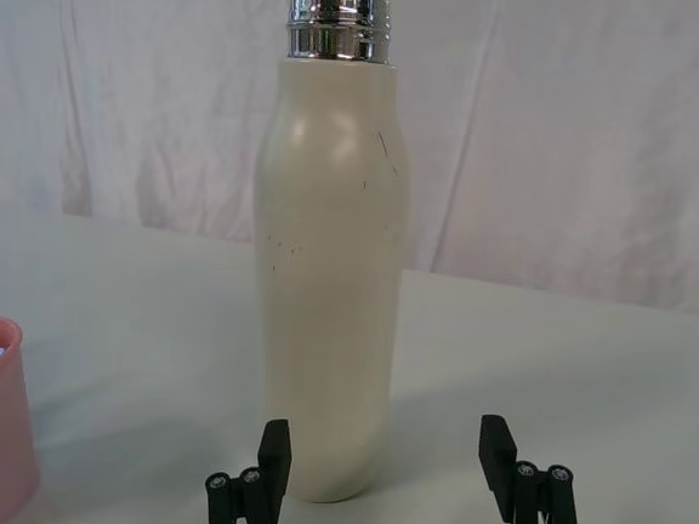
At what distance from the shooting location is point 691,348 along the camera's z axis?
1.289 ft

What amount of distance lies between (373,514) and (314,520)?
28mm

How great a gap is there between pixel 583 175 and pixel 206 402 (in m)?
0.431

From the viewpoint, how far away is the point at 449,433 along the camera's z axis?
0.938ft

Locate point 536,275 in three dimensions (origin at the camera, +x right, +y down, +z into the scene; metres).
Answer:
(0.218, 0.016, 0.547)

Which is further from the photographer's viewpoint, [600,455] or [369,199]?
[600,455]

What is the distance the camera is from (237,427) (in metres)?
0.286

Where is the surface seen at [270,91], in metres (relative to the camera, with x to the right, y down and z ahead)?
(-0.095, -0.206, 0.586)

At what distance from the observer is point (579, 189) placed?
19.91 inches

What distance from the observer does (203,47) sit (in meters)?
0.595

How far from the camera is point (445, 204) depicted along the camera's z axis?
0.551 meters

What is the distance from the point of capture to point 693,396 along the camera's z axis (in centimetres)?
32.9

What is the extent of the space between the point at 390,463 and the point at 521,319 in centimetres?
22.7

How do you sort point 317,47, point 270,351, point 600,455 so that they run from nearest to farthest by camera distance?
1. point 317,47
2. point 270,351
3. point 600,455

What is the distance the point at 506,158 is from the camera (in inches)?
20.33

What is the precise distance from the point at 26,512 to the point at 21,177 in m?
0.685

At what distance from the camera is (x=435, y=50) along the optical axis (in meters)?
0.506

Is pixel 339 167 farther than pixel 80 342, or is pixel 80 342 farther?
pixel 80 342

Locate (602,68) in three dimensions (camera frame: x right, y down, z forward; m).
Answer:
(0.250, -0.191, 0.466)

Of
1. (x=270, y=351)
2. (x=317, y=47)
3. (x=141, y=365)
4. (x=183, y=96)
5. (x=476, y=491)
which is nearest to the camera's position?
(x=317, y=47)

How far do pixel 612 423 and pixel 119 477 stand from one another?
295mm

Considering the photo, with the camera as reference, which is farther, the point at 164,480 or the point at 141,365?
the point at 141,365

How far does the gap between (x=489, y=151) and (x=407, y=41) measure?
14.6 centimetres
